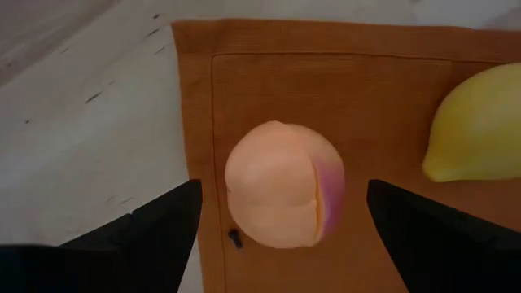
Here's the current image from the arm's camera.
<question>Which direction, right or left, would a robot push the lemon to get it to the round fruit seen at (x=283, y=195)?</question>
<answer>left</answer>
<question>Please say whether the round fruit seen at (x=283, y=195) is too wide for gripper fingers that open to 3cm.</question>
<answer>yes</answer>
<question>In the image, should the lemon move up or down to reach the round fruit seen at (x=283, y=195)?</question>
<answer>down</answer>
